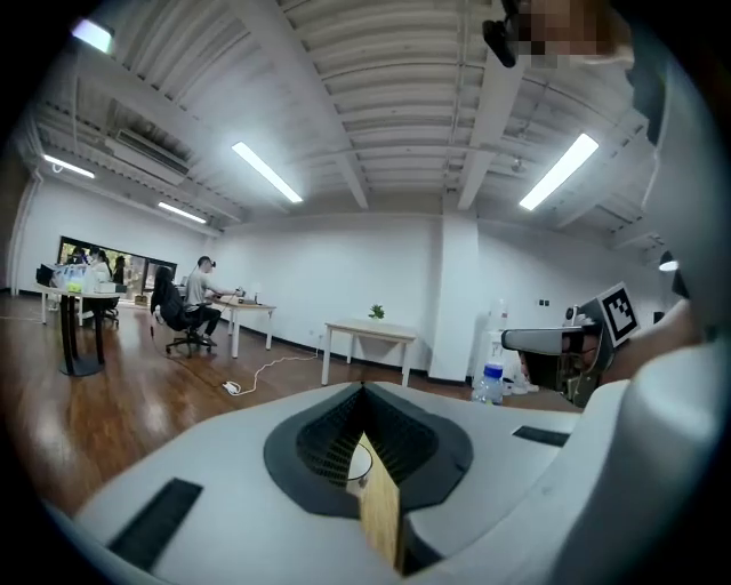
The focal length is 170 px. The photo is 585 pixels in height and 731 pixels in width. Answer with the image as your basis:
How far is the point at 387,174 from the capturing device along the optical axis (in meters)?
2.139

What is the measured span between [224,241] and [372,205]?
387.3 centimetres

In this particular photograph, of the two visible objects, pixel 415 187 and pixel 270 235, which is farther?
pixel 270 235

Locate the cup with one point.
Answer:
(360,461)

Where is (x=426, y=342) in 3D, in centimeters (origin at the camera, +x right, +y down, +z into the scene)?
(91.3, 73.3, 233.1)

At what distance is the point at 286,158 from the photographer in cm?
192.5

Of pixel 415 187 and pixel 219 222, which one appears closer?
pixel 415 187

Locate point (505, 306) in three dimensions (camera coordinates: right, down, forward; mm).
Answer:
(1751, 193, 1762)

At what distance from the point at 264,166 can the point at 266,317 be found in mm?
2609

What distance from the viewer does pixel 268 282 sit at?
3123 mm

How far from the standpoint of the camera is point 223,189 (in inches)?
101.39

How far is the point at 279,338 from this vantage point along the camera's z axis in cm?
296.1

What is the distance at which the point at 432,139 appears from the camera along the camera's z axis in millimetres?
1461

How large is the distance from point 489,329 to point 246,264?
452.9 centimetres

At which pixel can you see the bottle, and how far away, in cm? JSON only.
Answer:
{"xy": [493, 383], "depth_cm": 26.7}

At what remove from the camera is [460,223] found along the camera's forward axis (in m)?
2.160

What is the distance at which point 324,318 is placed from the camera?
2.756m

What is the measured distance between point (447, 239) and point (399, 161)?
1.215 m

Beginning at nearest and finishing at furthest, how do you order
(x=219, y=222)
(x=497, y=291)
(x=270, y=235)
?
(x=497, y=291), (x=270, y=235), (x=219, y=222)
